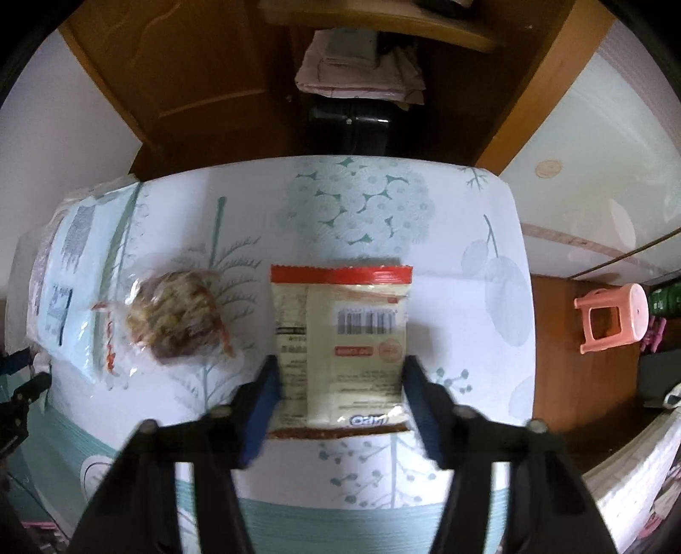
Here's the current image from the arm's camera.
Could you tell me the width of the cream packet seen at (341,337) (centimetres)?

5.8 cm

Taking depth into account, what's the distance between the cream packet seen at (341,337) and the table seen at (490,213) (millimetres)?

Roughly 121 mm in a straight line.

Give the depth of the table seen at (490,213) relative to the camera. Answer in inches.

Maybe 5.6 in.

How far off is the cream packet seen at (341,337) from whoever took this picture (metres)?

Somewhere near 0.113 m.

